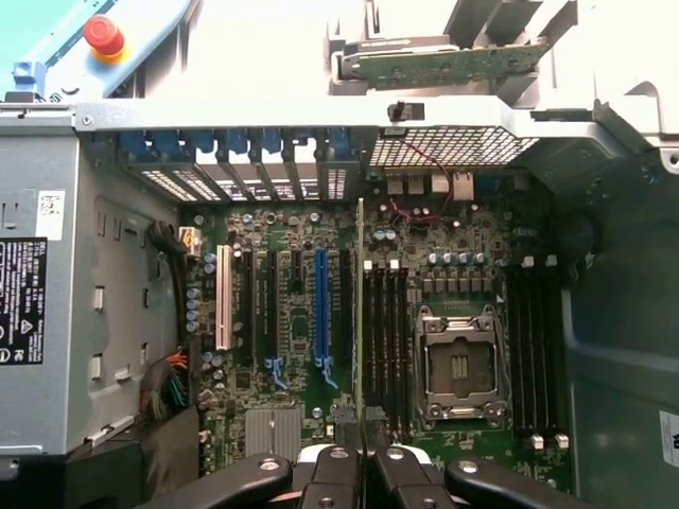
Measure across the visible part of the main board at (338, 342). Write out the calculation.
Physical size ≈ 30.5 cm
Opposite edges: (203, 350), (559, 329)
Size in pixels = sqrt((559 - 203)^2 + (350 - 329)^2) = 357 px
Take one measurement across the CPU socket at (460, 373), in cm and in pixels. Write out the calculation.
Physical size ≈ 8.3 cm
Opposite edges: (459, 317), (462, 418)
Size in pixels = sqrt((462 - 459)^2 + (418 - 317)^2) = 101 px
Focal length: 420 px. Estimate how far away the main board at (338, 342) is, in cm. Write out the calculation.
Distance from the camera = focal length * physical size / size in pixels = 420 * 30.5 / 357 = 35.9 cm
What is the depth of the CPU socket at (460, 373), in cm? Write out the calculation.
Distance from the camera = focal length * physical size / size in pixels = 420 * 8.3 / 101 = 34.5 cm
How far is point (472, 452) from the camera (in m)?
0.35
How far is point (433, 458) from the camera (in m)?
0.35
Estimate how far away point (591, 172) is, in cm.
27.2
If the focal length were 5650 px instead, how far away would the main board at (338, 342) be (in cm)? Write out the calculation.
Distance from the camera = focal length * physical size / size in pixels = 5650 * 30.5 / 357 = 482.7 cm
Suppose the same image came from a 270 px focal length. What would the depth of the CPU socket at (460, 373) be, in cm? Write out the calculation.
Distance from the camera = focal length * physical size / size in pixels = 270 * 8.3 / 101 = 22.2 cm
